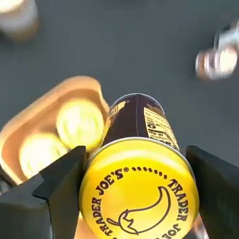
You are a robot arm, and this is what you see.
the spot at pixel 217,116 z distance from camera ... 38.9 centimeters
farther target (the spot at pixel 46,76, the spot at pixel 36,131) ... The spot at pixel 46,76
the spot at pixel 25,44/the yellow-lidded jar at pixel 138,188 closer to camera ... The yellow-lidded jar at pixel 138,188
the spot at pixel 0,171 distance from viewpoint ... 29.5 centimeters
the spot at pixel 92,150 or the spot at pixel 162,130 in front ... The spot at pixel 162,130
